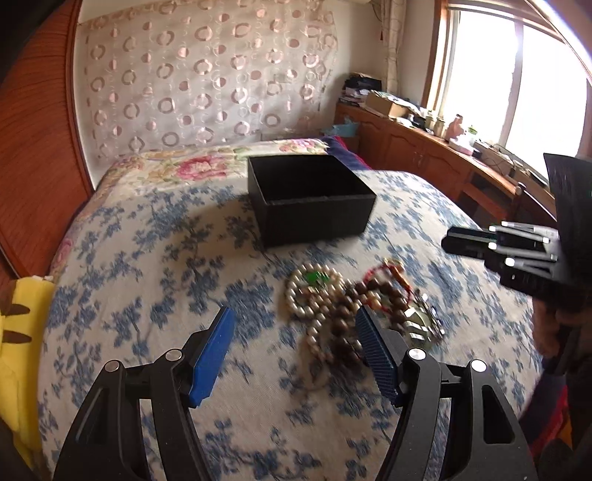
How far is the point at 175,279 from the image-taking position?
20.1 centimetres

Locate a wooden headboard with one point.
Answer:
(33, 148)

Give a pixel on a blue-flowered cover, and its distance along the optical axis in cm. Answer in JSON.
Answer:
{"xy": [148, 259], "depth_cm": 21.6}

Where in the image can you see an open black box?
(311, 196)

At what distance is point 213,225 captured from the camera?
0.265m

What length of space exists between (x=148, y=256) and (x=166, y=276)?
0.043m

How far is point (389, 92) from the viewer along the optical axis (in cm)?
160.0

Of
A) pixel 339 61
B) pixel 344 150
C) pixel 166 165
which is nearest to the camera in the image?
pixel 166 165

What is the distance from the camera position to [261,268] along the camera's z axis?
223mm

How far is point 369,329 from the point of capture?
0.095 metres

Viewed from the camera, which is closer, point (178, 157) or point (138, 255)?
point (138, 255)

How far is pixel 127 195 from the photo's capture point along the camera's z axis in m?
0.757

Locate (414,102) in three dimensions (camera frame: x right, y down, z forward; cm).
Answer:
(106.4, -133.9, 151.5)

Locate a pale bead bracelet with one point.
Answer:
(315,292)

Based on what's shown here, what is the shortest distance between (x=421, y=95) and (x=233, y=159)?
1.709 m

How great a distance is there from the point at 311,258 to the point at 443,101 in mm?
2162

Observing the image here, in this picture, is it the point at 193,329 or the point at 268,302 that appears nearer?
the point at 193,329

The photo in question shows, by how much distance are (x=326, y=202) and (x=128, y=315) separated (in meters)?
0.224

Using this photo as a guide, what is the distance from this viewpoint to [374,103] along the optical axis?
1.532 meters

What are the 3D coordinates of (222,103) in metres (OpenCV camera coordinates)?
(-0.633, -1.281, 1.584)

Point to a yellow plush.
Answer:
(19,340)

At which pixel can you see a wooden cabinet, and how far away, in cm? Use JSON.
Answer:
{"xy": [426, 148], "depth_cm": 121.8}

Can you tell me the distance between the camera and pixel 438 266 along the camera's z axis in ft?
0.814
